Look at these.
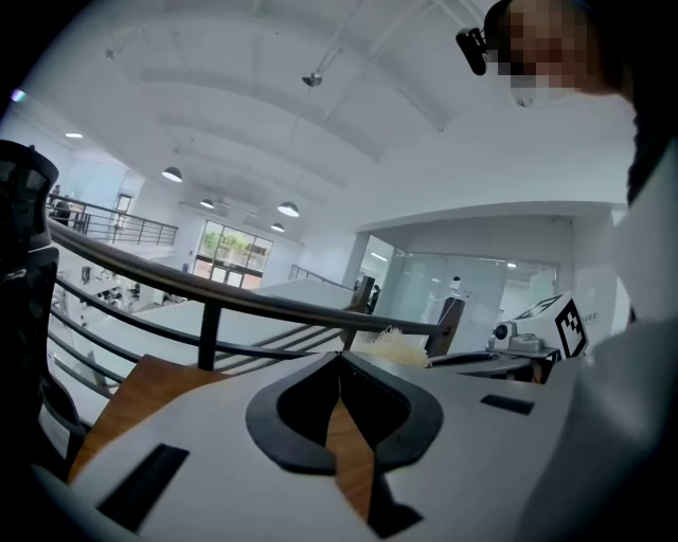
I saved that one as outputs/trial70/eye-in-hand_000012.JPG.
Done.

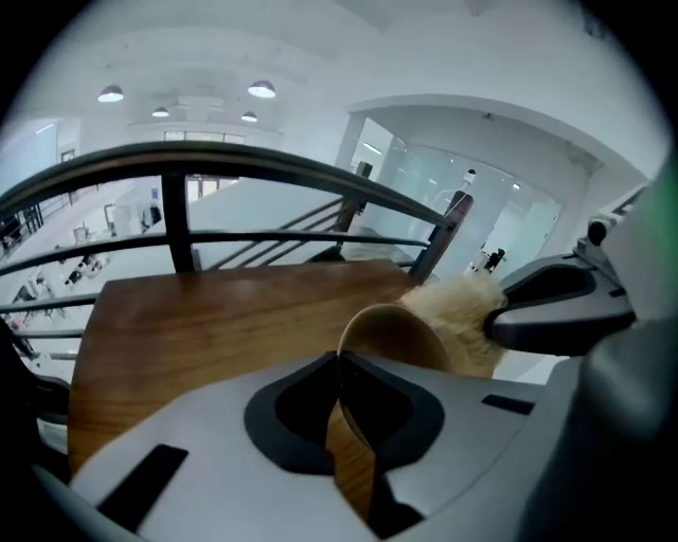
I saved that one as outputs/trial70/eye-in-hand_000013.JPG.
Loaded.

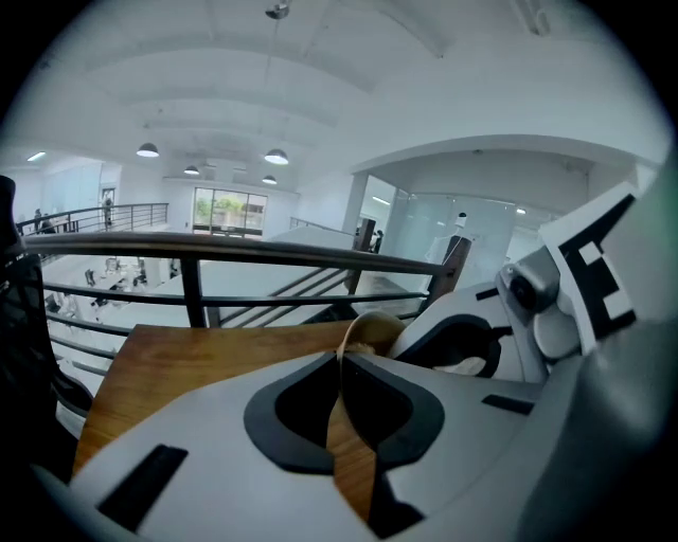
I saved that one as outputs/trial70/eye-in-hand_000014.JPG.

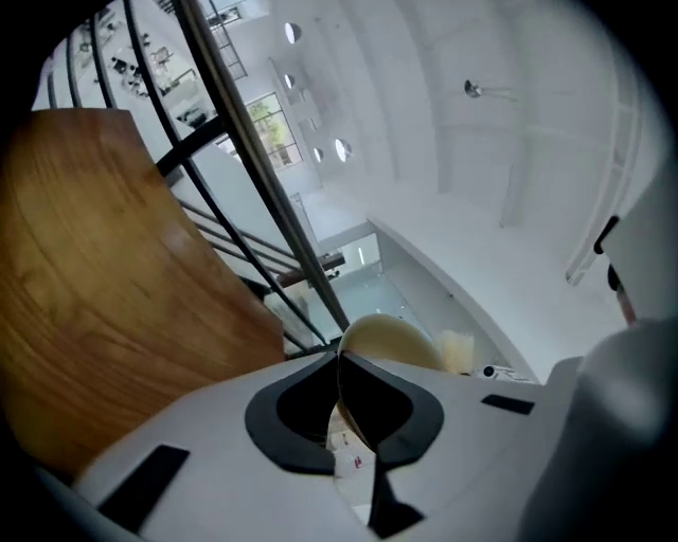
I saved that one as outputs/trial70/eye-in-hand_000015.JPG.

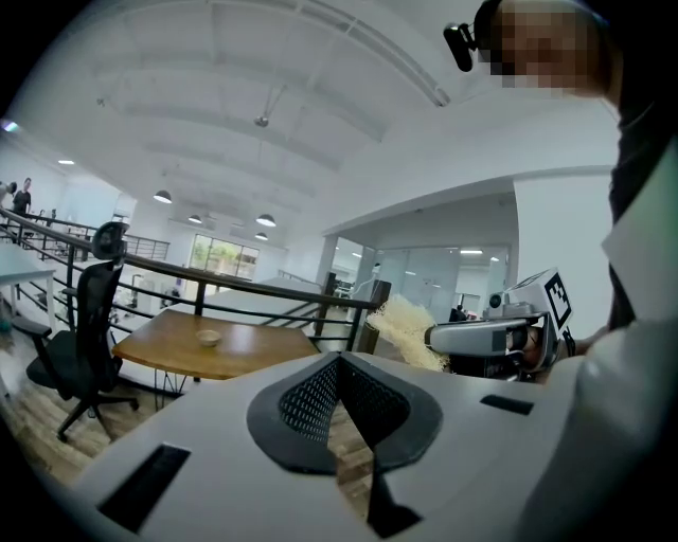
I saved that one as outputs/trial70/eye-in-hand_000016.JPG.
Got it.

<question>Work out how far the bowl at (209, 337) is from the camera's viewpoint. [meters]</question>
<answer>0.63</answer>
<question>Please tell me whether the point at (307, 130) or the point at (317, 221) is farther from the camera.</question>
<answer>point at (317, 221)</answer>
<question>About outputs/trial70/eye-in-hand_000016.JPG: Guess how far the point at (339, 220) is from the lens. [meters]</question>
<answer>2.92</answer>
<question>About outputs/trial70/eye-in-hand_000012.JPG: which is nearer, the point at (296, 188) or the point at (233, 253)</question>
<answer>point at (296, 188)</answer>
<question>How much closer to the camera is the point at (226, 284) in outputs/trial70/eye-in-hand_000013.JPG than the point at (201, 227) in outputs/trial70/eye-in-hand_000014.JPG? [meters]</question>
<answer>4.84</answer>
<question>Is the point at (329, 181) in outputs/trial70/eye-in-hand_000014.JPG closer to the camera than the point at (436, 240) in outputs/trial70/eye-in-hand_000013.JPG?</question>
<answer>no</answer>
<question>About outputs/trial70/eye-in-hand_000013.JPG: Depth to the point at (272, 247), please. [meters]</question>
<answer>2.02</answer>
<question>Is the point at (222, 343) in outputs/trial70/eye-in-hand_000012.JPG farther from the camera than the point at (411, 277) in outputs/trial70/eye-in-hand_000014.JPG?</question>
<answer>no</answer>
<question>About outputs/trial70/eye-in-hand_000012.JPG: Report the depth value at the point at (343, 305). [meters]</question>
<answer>2.47</answer>
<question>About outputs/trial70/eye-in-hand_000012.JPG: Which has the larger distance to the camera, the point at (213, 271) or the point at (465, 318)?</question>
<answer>point at (213, 271)</answer>
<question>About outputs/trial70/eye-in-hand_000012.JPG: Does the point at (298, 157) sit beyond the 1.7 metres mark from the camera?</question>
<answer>yes</answer>
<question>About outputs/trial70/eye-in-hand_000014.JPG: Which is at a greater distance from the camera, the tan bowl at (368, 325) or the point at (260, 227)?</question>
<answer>point at (260, 227)</answer>
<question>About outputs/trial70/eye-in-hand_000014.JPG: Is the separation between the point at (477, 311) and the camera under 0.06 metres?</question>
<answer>no</answer>
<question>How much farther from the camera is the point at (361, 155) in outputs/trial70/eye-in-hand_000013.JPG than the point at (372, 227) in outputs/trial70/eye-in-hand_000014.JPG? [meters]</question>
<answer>0.80</answer>
